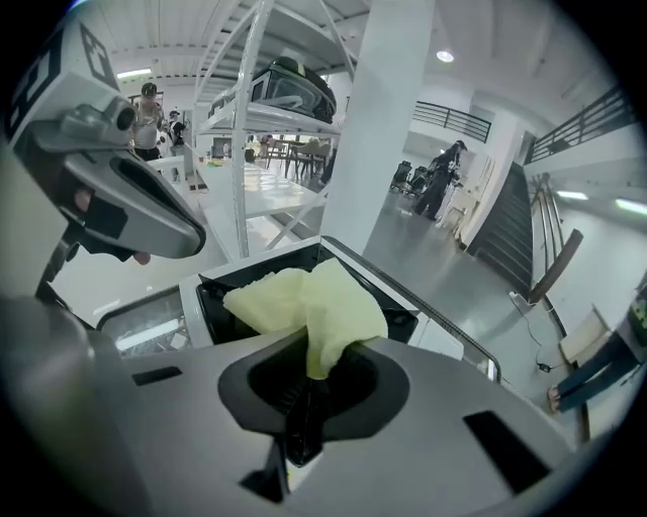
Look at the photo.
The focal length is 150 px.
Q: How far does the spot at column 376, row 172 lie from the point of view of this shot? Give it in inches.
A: Around 25.5 inches
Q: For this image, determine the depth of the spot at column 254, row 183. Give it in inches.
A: Around 37.7 inches
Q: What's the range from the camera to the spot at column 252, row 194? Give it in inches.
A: Around 31.0 inches
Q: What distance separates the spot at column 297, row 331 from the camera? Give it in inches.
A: Around 3.6 inches
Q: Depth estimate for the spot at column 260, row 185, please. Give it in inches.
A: Around 36.8 inches
